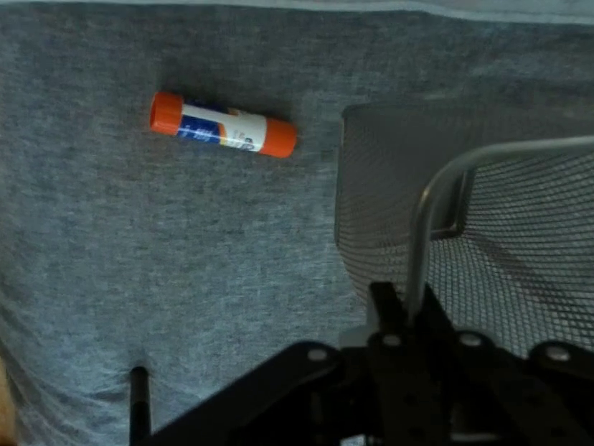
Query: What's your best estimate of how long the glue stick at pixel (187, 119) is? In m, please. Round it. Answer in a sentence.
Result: In the real world, the longest dimension of the glue stick at pixel (187, 119) is about 0.11m.
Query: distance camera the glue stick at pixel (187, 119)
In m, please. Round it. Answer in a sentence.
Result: From where the picture was taken, the glue stick at pixel (187, 119) is about 0.37m away.
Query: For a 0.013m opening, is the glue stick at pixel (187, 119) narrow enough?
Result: No.
